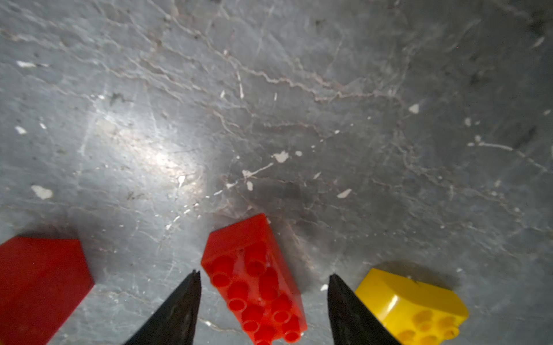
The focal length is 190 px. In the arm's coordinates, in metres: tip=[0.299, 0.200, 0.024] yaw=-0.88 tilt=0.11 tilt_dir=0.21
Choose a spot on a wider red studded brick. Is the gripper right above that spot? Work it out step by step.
Wider red studded brick: pixel (254, 278)
Where the gripper would land: (267, 283)
Error right in the image ≈ -0.007 m
Error up in the image ≈ 0.007 m
Image right, in the arm's axes = (cos(yaw), sin(yaw)) = (cos(-0.88), sin(-0.88)) = (0.637, -0.771)
Image up, in the arm's axes = (-sin(yaw), cos(yaw)) = (0.771, 0.637)
Move = error right × image right + error up × image up = -0.007 × (0.637, -0.771) + 0.007 × (0.771, 0.637) = (0.001, 0.010) m
New position = tip + move = (0.299, 0.200) + (0.001, 0.010) = (0.300, 0.210) m
Length of the move = √(0.001² + 0.010²) = 0.010 m
Lined up (within 0.02 m)? 0.010 < 0.02, so yes
